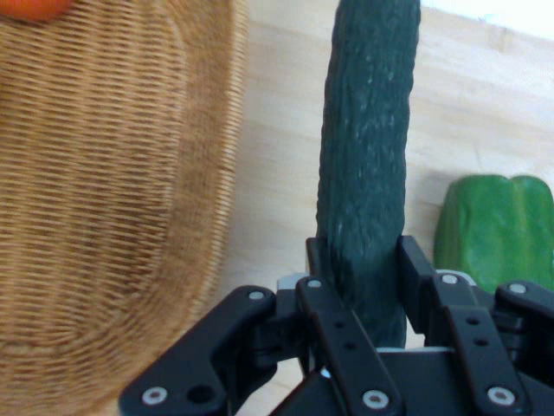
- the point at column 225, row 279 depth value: 0.323 meters.
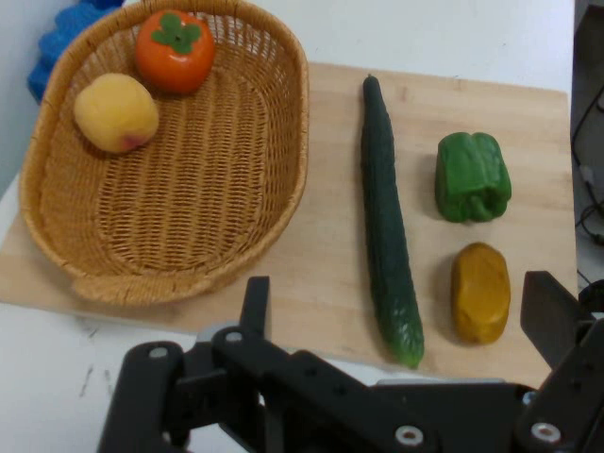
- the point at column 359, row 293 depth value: 0.523 meters.
